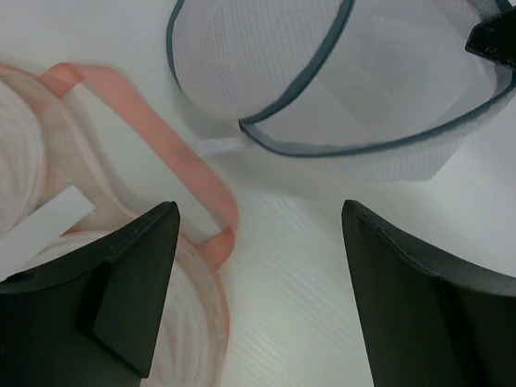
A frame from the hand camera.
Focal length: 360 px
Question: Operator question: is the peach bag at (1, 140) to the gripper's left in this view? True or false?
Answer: True

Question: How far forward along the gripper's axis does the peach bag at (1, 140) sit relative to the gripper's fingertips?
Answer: 9.0 centimetres

